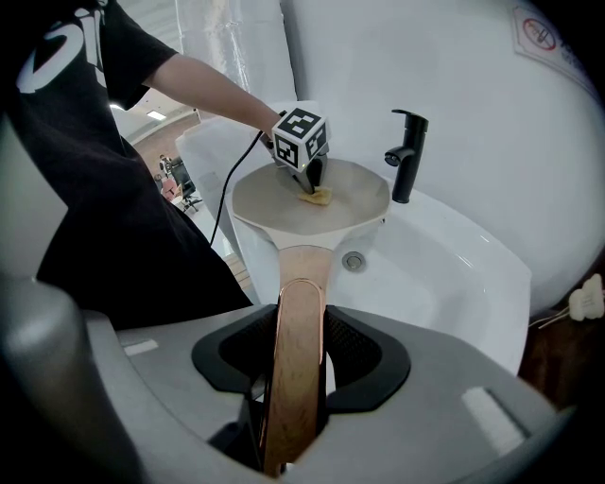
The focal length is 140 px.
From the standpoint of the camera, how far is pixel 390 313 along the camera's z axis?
156mm

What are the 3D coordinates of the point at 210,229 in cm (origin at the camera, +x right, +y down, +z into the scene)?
(-127.7, -11.9, 177.3)

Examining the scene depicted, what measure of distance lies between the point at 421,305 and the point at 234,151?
0.576 m

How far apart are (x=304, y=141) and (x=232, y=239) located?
490mm

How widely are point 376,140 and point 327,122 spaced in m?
0.242

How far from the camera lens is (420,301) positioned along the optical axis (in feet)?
0.511

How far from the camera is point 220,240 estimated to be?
1594 mm

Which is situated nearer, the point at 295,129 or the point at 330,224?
the point at 295,129

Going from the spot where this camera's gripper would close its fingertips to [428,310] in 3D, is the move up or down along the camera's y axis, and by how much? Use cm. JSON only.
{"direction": "down", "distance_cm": 4.6}

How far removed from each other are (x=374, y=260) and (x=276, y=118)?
305 mm

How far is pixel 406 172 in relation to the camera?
23.4cm

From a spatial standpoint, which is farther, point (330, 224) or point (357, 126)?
point (357, 126)

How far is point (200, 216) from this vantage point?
2.066 m

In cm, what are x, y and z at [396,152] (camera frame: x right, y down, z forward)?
(14.5, -13.1, 17.8)

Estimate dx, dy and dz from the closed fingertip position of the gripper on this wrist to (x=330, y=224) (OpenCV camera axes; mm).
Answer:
(66, -81, 192)

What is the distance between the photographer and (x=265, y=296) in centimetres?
18.1

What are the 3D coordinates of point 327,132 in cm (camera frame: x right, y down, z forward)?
(4.4, -18.7, 21.8)

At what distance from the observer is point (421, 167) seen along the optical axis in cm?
27.4

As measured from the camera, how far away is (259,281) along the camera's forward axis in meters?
0.197

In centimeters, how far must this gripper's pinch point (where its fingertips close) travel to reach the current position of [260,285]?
10.3

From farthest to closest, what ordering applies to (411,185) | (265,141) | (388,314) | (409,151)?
(265,141) → (411,185) → (409,151) → (388,314)

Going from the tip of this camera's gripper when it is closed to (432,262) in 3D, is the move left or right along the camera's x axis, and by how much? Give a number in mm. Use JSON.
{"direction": "right", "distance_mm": 218}

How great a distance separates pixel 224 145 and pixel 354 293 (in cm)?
51.1

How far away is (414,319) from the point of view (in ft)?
0.470

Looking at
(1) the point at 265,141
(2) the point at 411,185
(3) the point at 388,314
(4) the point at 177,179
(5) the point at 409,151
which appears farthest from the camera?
(4) the point at 177,179

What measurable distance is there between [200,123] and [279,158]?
0.328m

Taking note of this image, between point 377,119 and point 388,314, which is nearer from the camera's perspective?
point 388,314
